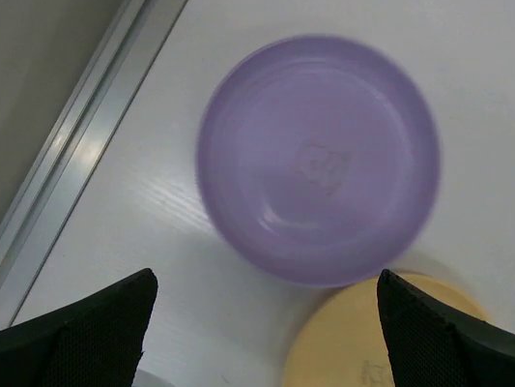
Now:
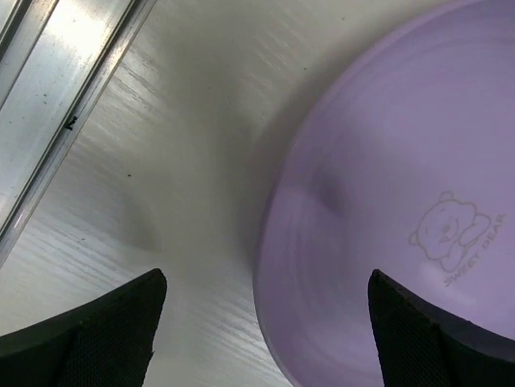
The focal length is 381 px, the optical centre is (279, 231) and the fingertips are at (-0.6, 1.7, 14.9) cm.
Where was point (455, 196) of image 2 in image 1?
[315, 143]
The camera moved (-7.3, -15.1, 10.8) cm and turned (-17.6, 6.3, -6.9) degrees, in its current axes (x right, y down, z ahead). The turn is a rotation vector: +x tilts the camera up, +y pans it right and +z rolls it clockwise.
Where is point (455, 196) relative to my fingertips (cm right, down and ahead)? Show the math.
In image 1: (315, 143)
Lens distortion: small
Corrected for the turn = (315, 143) rotated by (17.6, -6.3, 6.9) degrees = (294, 10)
Disparity in y = 10 - 196 = -186 px
Pixels from centre = 10 - 231 = -221 px
Depth = (focal length * move down - pixels from centre * move ahead) / disparity = (381 * (-15.1) - (-221) * 10.8) / (-186) = (-5753.1 - (-2386.8)) / (-186) = -3366.3 / (-186) = 18.1 cm
Right of the camera = (x - centre x) * depth / focal length = (455 - 279) * 18.1 / 381 = 8.4 cm
Down from the camera = (y - centre y) * depth / focal length = (196 - 231) * 18.1 / 381 = -1.7 cm
From the fingertips = (right, down, depth) - fingertips = (8.4, -1.7, 18.1) - (-0.6, 1.7, 14.9) = (9.0, -3.4, 3.2) cm
Between the fingers? no
